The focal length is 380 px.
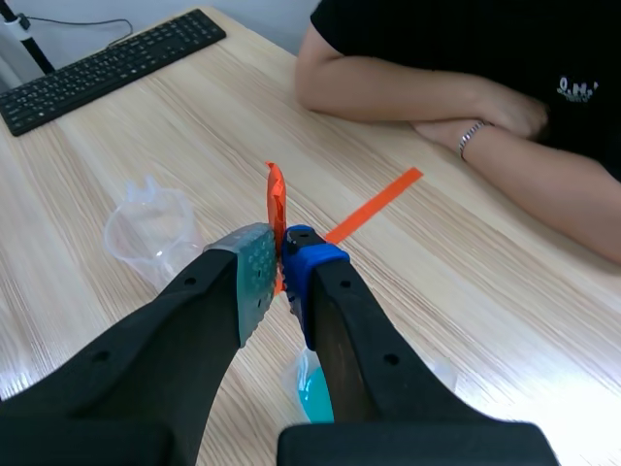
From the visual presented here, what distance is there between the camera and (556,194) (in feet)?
1.362

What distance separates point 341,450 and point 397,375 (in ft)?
0.076

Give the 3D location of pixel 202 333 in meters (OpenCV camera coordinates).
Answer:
(-0.026, 0.023, 0.086)

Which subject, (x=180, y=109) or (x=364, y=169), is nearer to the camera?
(x=364, y=169)

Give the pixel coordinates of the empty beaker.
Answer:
(149, 228)

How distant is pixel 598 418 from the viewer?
33.8 centimetres

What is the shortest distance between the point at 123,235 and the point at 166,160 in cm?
17.9

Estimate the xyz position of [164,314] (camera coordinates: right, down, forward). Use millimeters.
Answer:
(-30, 16, 75)

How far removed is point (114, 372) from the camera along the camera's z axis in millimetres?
60

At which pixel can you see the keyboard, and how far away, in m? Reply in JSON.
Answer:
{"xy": [108, 63], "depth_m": 0.706}

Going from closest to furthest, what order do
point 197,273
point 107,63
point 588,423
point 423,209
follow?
1. point 197,273
2. point 588,423
3. point 423,209
4. point 107,63

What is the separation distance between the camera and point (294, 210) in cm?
49.6

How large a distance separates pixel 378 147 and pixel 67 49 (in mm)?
849

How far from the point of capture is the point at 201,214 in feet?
1.662

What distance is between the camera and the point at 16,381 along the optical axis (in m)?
0.400

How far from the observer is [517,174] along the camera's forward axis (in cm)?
44.4

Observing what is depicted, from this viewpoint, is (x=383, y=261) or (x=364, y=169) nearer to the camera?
(x=383, y=261)

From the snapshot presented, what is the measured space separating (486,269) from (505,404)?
142 millimetres

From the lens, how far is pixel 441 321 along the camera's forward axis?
399 millimetres
